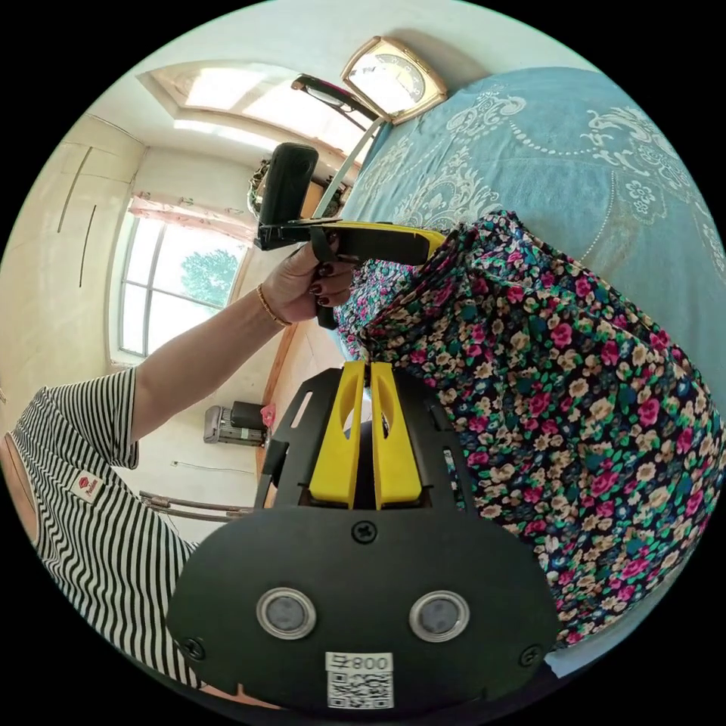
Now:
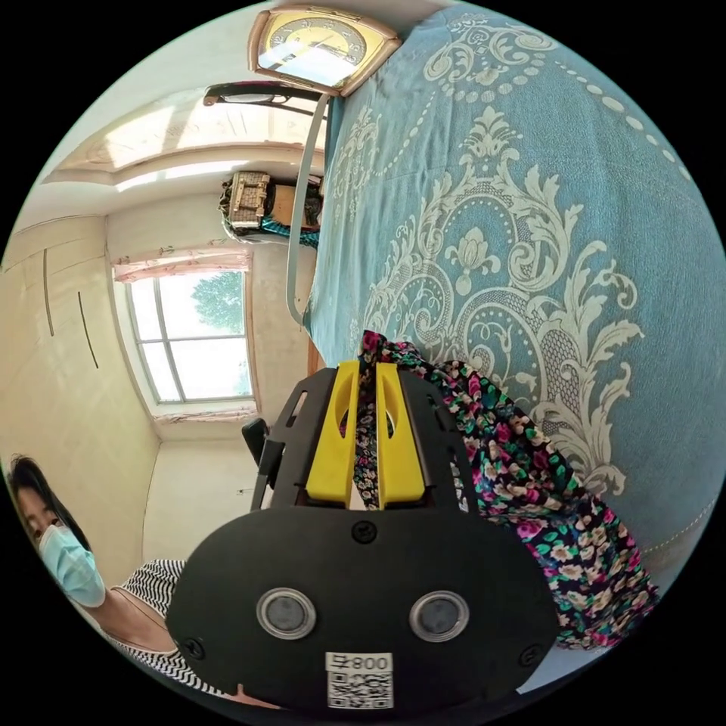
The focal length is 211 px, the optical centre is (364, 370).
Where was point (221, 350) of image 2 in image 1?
[198, 316]
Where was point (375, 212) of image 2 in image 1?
[389, 195]
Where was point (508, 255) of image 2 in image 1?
[451, 200]
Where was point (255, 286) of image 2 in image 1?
[253, 263]
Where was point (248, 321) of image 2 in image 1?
[234, 294]
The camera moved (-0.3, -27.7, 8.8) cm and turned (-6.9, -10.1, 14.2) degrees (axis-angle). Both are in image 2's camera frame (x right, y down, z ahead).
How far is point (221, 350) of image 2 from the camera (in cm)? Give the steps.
Match in image 1: (198, 316)
Lens distortion: too large to triangulate
Estimated depth ≈ 306.9 cm
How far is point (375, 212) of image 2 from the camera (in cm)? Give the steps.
Match in image 1: (389, 195)
Lens distortion: too large to triangulate
Estimated depth ≈ 32.0 cm
